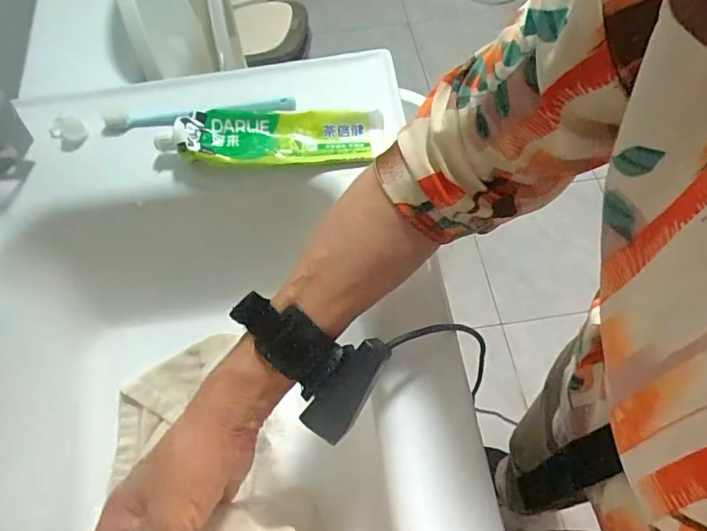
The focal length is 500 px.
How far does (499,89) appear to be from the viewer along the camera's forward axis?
0.799ft

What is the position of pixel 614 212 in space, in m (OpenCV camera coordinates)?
(0.119, -0.024, 0.226)

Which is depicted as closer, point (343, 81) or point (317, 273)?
point (317, 273)

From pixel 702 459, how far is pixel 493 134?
173 millimetres

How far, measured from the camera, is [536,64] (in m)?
0.22

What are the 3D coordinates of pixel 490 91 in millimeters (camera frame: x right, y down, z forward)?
(69, -87, 250)

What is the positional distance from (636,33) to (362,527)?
1.293 ft

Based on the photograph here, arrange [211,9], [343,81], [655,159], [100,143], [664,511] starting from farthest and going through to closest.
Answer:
[211,9] > [343,81] > [100,143] > [664,511] > [655,159]

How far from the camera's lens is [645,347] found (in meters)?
0.21

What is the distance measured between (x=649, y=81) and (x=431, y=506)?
1.010 ft

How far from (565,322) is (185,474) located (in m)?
1.21

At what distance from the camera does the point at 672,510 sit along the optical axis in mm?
216

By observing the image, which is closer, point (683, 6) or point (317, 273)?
point (683, 6)

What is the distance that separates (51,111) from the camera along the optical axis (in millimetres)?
468

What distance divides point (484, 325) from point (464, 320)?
0.05 meters

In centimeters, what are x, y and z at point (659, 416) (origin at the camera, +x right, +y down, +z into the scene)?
(13.2, 6.5, 21.5)

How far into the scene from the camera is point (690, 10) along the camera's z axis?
6.50 inches

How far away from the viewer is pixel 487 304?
1275 millimetres

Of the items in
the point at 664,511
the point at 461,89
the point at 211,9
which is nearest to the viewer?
the point at 664,511

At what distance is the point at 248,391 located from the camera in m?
0.30

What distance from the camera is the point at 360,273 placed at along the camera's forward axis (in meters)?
0.30

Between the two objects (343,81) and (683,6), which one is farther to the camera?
(343,81)

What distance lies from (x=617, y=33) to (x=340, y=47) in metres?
1.79
